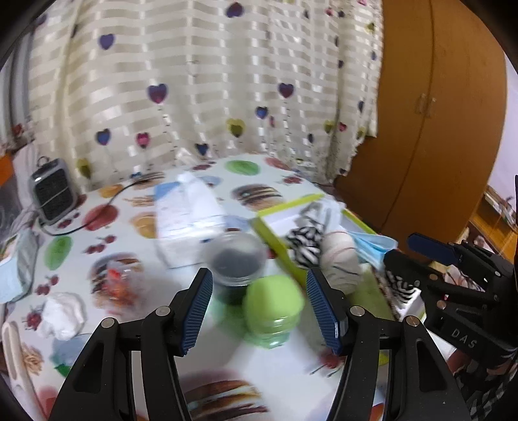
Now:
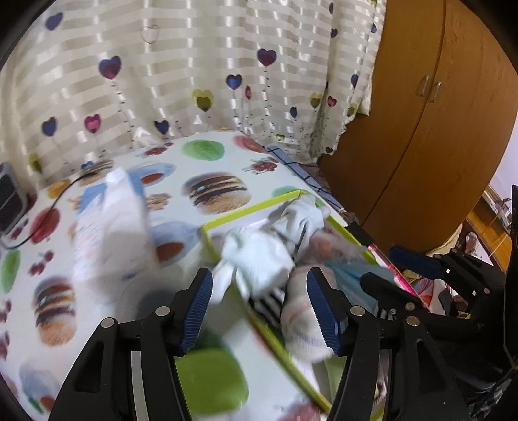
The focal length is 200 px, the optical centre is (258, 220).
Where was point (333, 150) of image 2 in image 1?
[347, 171]
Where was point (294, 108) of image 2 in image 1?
[310, 135]
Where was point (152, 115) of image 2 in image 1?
[193, 138]
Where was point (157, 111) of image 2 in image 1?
[198, 135]
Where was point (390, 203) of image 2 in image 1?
[400, 216]
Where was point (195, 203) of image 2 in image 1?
[243, 204]
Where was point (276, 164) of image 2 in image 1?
[301, 179]
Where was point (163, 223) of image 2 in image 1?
hidden
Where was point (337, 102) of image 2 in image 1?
[347, 127]
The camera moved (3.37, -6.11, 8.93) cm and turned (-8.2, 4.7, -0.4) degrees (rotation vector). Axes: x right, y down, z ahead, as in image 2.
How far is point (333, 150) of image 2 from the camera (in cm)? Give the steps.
In image 1: (347, 171)
Lens distortion: too large to triangulate
Estimated depth ≈ 84.9 cm
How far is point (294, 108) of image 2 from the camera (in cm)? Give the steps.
In image 1: (310, 135)
Lens distortion: too large to triangulate
Estimated depth ≈ 65.8 cm
